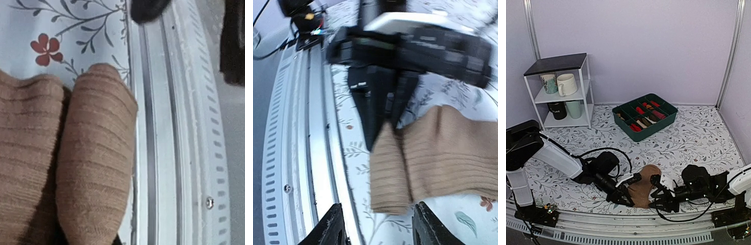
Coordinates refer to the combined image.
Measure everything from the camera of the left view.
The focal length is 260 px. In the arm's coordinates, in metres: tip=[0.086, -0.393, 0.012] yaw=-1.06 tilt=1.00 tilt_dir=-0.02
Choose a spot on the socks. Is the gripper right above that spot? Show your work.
Socks: at (98, 144)
Going straight down, the gripper lands at: (73, 229)
Gap right in the picture ≈ -0.011 m (measured in the arm's xy plane; from this camera angle, the point appears right of the landing spot)
Gap up in the picture ≈ 0.031 m
Picture right, in the arm's axes = (cos(yaw), sin(yaw)) = (cos(-1.06), sin(-1.06)) = (0.489, -0.872)
Picture up, in the arm's axes = (-sin(yaw), cos(yaw)) = (0.872, 0.489)
Move = gap right × picture right + gap up × picture up = -0.011 × (0.489, -0.872) + 0.031 × (0.872, 0.489) = (0.022, 0.025) m
New position = tip + move = (0.086, -0.393) + (0.022, 0.025) = (0.108, -0.368) m
Distance to move = √(0.022² + 0.025²) = 0.033 m
Lined up (within 0.02 m)? 0.033 ≥ 0.02, so no
